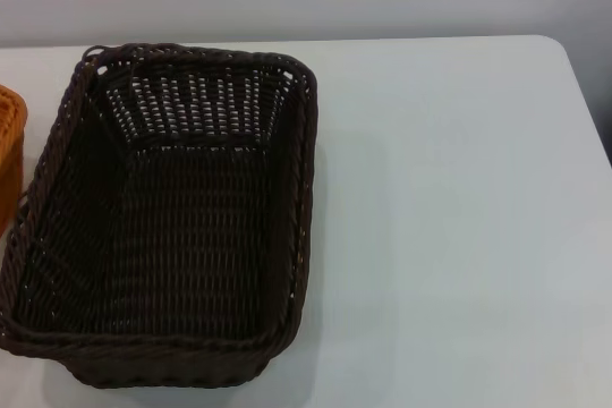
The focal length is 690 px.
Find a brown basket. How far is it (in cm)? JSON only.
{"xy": [155, 269], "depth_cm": 57.5}
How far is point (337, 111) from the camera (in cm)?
69.3
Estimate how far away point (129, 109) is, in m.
0.643
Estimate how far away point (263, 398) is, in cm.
51.2
